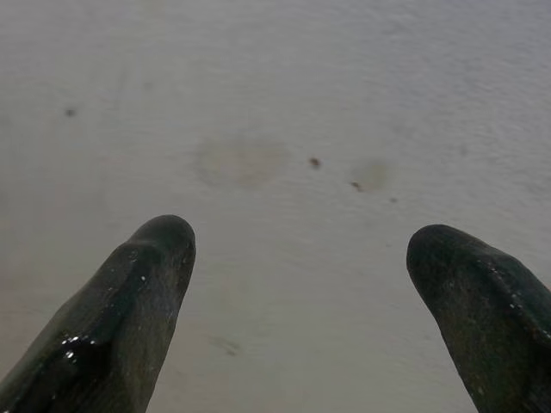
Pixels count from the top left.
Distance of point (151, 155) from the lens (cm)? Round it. 29 cm
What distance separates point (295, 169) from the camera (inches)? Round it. 10 in
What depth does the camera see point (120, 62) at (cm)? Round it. 28 cm
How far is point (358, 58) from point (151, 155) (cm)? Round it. 18 cm
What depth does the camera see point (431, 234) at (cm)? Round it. 10 cm
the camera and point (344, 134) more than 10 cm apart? yep
